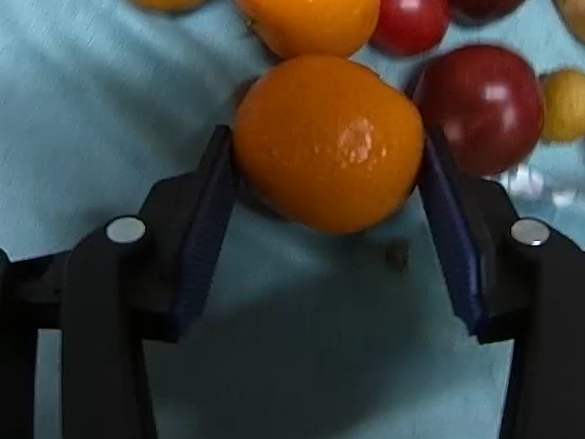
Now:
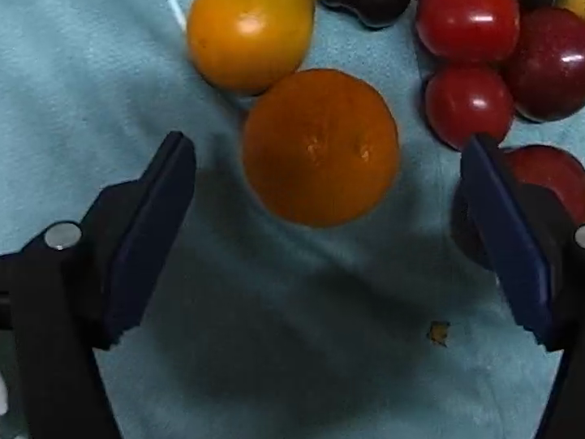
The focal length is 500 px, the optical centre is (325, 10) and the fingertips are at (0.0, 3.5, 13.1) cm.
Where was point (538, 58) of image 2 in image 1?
out of view
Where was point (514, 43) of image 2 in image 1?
out of view
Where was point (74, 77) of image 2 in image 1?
out of view
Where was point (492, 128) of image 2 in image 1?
[426, 29]
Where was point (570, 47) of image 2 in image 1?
out of view
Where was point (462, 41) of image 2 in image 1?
out of view
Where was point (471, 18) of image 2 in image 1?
out of view
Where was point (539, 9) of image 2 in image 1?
out of view
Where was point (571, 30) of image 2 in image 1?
out of view
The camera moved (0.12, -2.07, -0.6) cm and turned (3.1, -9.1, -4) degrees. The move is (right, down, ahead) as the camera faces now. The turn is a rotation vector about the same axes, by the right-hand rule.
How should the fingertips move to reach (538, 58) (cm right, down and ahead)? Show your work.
Match in image 1: out of view, so can't triangulate
Estimated depth ~ 14.8 cm
Right of the camera ~ 6.7 cm
Down from the camera ~ 1.5 cm
From the fingertips = (right, down, depth) - fingertips = (6.7, 1.5, 14.8) - (0.0, 3.5, 13.1) = (6.7, -2.0, 1.7) cm
Would the fingertips close on that exact spot? no
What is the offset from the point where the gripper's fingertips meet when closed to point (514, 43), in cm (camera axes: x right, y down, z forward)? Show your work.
Match in image 1: out of view, so can't triangulate
Estimated depth ~ 14.5 cm
Right of the camera ~ 5.8 cm
Down from the camera ~ 1.0 cm
From the fingertips = (right, down, depth) - fingertips = (5.8, 1.0, 14.5) - (0.0, 3.5, 13.1) = (5.8, -2.5, 1.4) cm
Would the fingertips close on that exact spot? no
